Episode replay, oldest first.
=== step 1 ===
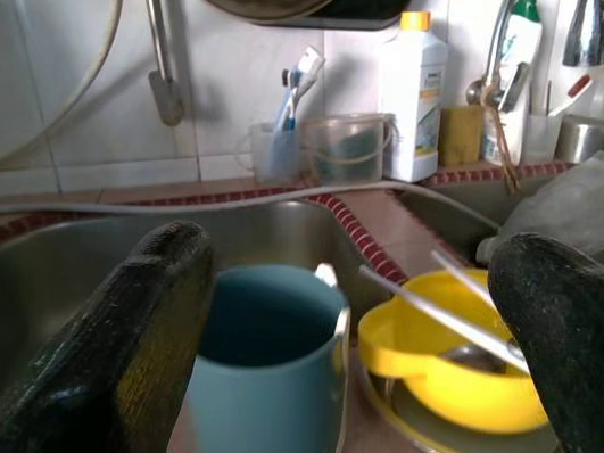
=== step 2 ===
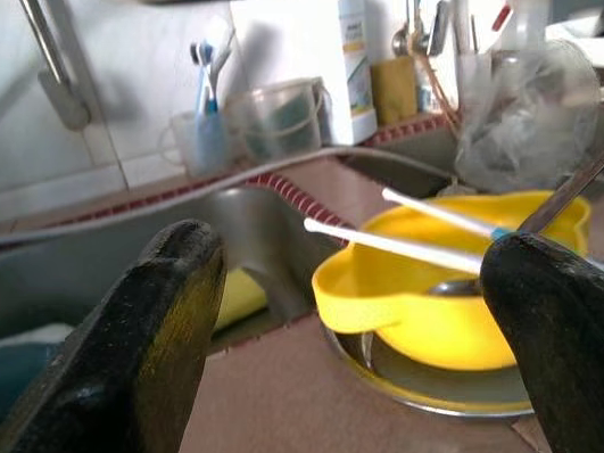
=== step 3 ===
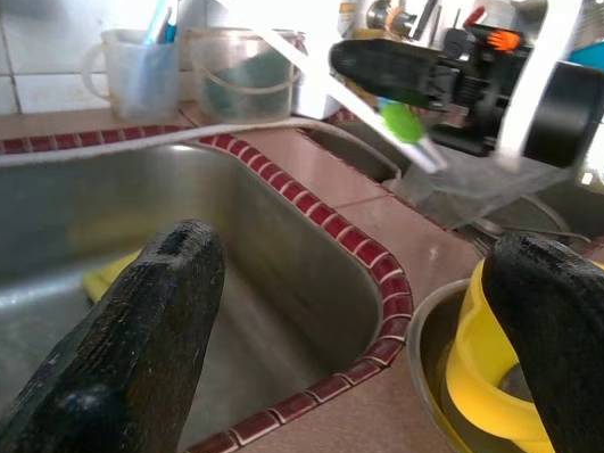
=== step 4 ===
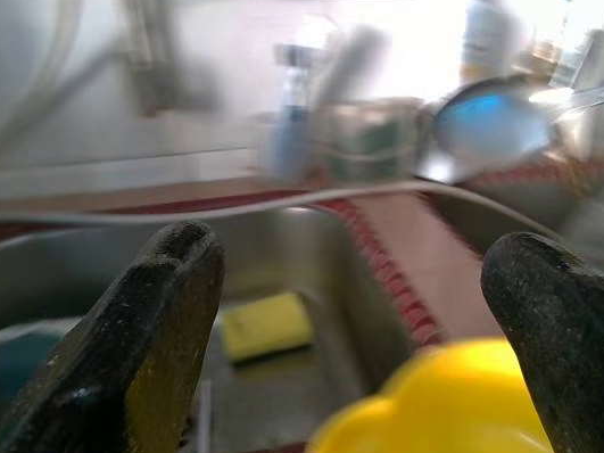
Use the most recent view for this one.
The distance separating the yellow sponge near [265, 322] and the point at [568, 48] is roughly 47.7 cm.
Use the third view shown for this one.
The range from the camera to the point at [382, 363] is 23.3 cm.
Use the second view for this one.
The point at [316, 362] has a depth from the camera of 25.0 cm.
